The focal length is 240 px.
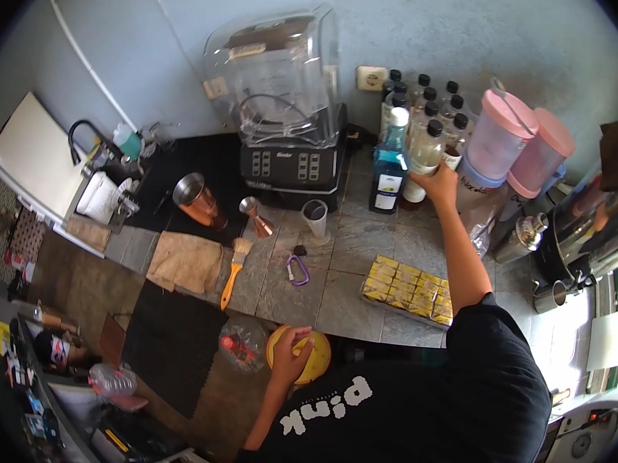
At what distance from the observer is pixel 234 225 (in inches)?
41.84

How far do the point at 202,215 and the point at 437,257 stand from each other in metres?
0.602

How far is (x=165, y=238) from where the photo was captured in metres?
0.651

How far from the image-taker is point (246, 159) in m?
0.504

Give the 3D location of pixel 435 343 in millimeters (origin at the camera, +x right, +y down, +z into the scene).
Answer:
(290, 259, 444)

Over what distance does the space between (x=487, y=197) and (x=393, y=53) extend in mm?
425

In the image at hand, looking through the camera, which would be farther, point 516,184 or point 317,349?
point 317,349

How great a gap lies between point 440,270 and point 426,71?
0.504 meters

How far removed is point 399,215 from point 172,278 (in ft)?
2.162

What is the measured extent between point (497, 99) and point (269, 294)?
2.171 feet

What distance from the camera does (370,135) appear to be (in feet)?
2.270

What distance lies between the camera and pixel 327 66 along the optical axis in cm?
34.3

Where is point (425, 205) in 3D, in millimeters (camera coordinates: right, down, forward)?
(320, -72, 593)

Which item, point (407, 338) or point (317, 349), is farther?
point (317, 349)

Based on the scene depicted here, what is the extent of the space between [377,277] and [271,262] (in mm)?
264

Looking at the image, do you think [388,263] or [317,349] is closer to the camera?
[388,263]

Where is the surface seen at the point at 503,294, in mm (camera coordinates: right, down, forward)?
(508, 166, 449)

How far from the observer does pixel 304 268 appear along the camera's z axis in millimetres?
563

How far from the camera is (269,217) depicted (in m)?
0.645

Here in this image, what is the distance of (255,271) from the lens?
580mm

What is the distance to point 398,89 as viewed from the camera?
0.434m
